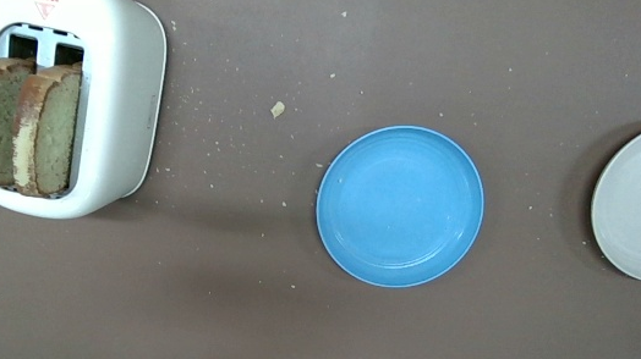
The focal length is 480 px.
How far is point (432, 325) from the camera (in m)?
0.62
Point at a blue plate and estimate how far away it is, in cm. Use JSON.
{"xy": [400, 195], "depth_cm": 58.1}
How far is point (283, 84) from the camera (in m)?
0.56
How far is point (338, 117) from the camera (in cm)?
56.8
